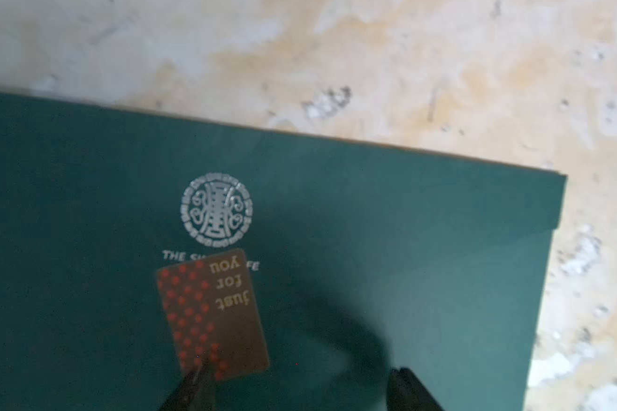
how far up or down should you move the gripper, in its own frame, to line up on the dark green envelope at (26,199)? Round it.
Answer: In gripper coordinates, the vertical correction needed to align with the dark green envelope at (26,199) is 5 centimeters up.
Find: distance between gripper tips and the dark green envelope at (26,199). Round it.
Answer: Distance from the claw tips to the dark green envelope at (26,199) is estimated at 9 centimeters.
